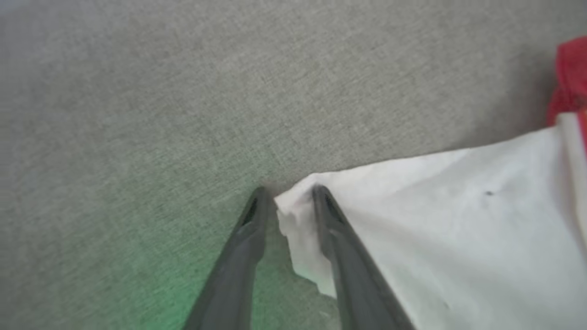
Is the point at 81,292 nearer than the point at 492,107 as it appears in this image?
Yes

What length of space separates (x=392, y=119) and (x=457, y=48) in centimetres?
4.8

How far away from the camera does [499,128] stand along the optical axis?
0.101 metres

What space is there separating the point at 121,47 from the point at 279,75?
68 mm

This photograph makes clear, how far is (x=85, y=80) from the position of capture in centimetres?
9.0

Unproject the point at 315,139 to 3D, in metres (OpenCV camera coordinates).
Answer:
(0.009, -0.008, 0.095)

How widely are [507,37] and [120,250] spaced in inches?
7.78

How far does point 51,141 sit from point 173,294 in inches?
3.11

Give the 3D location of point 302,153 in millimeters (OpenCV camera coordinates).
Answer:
(4, -2, 94)

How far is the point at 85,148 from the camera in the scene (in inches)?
3.40

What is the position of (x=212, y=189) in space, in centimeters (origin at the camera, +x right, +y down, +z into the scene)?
(-3.2, 1.2, 8.8)

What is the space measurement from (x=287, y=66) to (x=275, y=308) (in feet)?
0.328

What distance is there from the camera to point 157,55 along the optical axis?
0.305ft

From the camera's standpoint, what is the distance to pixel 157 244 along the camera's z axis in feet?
0.277

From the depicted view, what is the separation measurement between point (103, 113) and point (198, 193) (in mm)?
52

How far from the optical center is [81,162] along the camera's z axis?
0.281 feet

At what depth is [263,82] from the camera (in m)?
0.094

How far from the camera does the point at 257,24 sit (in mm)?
97

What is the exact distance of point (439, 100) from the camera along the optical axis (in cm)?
9.9
